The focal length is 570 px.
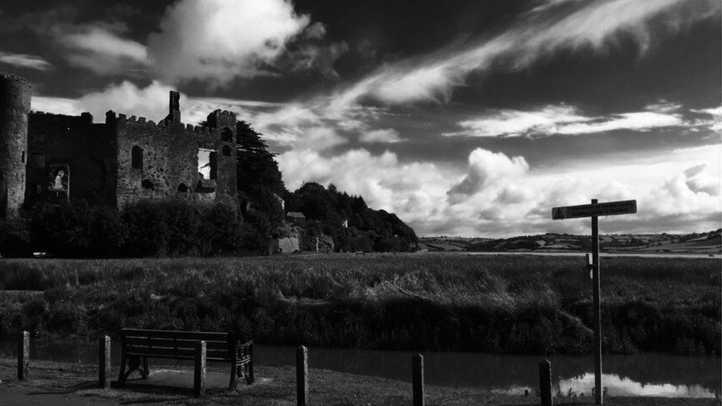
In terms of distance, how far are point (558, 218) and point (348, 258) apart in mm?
31704

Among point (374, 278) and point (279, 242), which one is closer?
point (374, 278)

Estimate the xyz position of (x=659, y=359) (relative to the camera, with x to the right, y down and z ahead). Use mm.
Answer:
(9099, 4758, 17328)

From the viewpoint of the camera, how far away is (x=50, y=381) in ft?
40.7

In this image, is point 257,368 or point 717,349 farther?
point 717,349

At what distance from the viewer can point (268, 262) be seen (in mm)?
33938

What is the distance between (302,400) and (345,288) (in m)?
12.1

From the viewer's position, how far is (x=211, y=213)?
167 ft

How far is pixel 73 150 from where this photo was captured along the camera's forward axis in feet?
155

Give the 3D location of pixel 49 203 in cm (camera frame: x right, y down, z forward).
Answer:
(-2443, 6, 4453)

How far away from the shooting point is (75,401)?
1064cm

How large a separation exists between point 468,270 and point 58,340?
1746 centimetres

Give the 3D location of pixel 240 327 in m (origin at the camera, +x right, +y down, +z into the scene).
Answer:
(-4.42, 4.57, 20.89)

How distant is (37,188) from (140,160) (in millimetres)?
8155

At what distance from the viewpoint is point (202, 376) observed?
36.6 ft

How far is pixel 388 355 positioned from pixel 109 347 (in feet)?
29.2

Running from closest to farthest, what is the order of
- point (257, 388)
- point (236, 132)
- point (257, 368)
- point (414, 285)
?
point (257, 388) < point (257, 368) < point (414, 285) < point (236, 132)

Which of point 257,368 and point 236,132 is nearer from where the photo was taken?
point 257,368

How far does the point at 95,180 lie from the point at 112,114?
5.79 meters

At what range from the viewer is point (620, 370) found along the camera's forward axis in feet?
52.9

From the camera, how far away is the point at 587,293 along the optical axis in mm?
20953

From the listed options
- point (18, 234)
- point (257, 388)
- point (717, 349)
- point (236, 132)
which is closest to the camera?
point (257, 388)

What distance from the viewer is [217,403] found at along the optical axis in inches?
418
